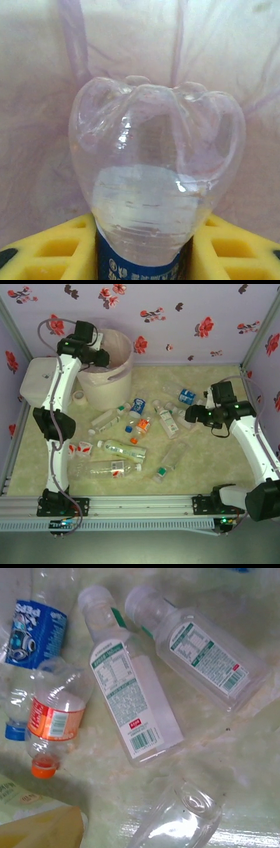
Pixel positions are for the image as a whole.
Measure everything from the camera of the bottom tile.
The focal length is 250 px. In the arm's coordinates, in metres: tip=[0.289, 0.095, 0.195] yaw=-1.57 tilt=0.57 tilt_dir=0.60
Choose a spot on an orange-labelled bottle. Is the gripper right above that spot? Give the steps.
Orange-labelled bottle: pixel (52, 716)
Where the gripper would land: (239, 757)
Gap right in the image ≈ -0.192 m
Gap up in the image ≈ 0.050 m
Image right, in the arm's axes = (cos(yaw), sin(yaw)) = (cos(-1.57), sin(-1.57)) = (0.001, -1.000)
Image up, in the arm's axes = (-sin(yaw), cos(yaw)) = (1.000, 0.001)
Move = gap right * image right + gap up * image up = -0.192 * (0.001, -1.000) + 0.050 * (1.000, 0.001) = (0.050, 0.192) m
Goal = tip + move = (0.289, 0.095) + (0.050, 0.192) = (0.339, 0.287) m
Length of the move = sqrt(0.050^2 + 0.192^2) = 0.198 m
Lined up (within 0.02 m)? 0.198 >= 0.02, so no
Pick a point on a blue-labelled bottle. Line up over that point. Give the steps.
Blue-labelled bottle: pixel (33, 630)
Where the gripper would land: (239, 757)
Gap right in the image ≈ -0.222 m
Gap up in the image ≈ 0.152 m
Image right, in the arm's axes = (cos(yaw), sin(yaw)) = (cos(-1.57), sin(-1.57)) = (0.001, -1.000)
Image up, in the arm's axes = (-sin(yaw), cos(yaw)) = (1.000, 0.001)
Move = gap right * image right + gap up * image up = -0.222 * (0.001, -1.000) + 0.152 * (1.000, 0.001) = (0.152, 0.222) m
Goal = tip + move = (0.289, 0.095) + (0.152, 0.222) = (0.441, 0.317) m
Length of the move = sqrt(0.152^2 + 0.222^2) = 0.269 m
Already lined up (within 0.02 m)? 0.269 >= 0.02, so no
